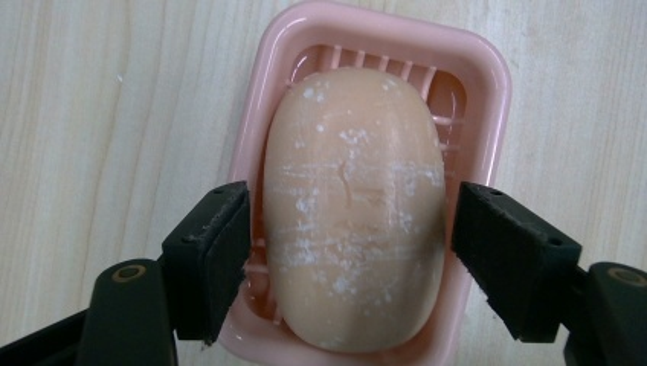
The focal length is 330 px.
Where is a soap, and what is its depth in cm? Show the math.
Location: (353, 171)
Edge pixels: (263, 210), (443, 210)
Span in the image = 443 - 263 = 180 px
True span ~ 4.6 cm
Depth = focal length * true span / span in the image = 330 * 4.6 / 180 = 8.4 cm
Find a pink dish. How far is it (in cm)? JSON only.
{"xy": [324, 35], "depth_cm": 11.5}
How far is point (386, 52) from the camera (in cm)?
11.6
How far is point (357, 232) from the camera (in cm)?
7.9
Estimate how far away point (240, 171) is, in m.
0.107
